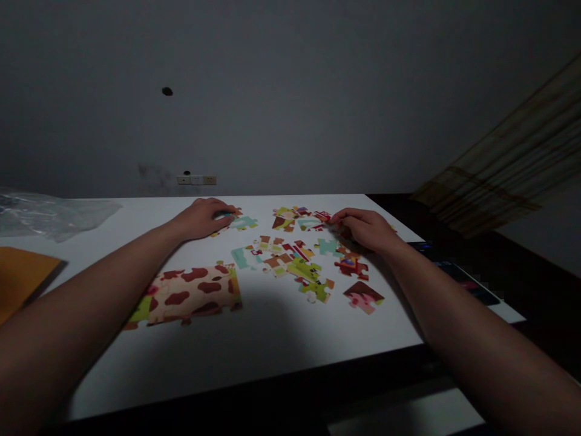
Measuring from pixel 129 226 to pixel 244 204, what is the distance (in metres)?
0.260

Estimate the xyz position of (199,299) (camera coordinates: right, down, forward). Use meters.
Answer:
(-0.133, 0.157, 0.256)

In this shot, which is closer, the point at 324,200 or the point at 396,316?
the point at 396,316

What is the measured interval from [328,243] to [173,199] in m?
0.405

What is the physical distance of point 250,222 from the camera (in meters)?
0.418

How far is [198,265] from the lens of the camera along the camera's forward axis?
0.987 feet

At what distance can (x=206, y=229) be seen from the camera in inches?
13.53

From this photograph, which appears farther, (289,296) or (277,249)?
(277,249)

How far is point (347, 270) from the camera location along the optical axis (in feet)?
1.202

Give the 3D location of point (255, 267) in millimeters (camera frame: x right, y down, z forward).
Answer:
(-63, 115, 325)

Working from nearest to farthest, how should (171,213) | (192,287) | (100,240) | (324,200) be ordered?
(192,287)
(100,240)
(171,213)
(324,200)

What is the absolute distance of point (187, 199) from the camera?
0.454 meters

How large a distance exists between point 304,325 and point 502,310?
327 millimetres

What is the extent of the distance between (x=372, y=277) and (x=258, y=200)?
34.3 centimetres

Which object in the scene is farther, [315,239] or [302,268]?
[315,239]

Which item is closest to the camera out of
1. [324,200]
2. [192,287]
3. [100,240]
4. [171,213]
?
[192,287]

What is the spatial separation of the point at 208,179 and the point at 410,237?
3.895 feet

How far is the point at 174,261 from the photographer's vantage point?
29.5cm

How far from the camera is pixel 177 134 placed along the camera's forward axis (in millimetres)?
1184

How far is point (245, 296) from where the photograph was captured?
27.9 cm

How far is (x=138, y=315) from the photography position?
222 millimetres

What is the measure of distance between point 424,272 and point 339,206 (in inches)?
11.26

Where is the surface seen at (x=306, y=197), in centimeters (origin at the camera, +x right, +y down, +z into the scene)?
(4.2, -8.0, 57.3)
